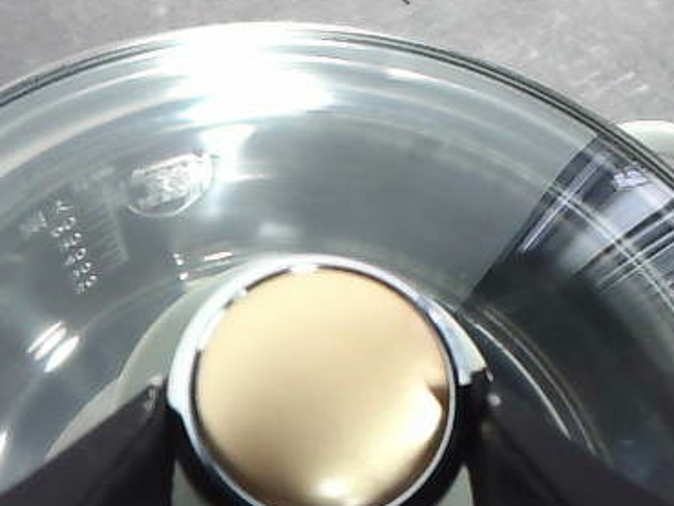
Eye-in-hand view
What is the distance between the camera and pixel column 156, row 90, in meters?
0.216
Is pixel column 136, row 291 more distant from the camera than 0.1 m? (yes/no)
Yes
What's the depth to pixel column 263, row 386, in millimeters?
116
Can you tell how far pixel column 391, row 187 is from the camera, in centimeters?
24.0
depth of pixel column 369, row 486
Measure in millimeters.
110
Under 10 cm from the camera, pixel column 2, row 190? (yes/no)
No
